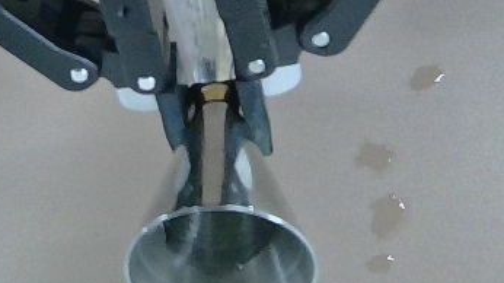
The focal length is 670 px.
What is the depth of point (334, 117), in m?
0.377
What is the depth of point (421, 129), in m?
0.374
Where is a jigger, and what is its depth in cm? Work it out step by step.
Location: (219, 242)
Endpoints: (125, 262), (276, 186)
Apparent size = sqrt((276 - 125)**2 + (262 - 186)**2) = 169 px
True size ~ 4.3 cm
Distance = focal length * true size / apparent size = 670 * 4.3 / 169 = 17.0 cm
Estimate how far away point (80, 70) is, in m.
0.189
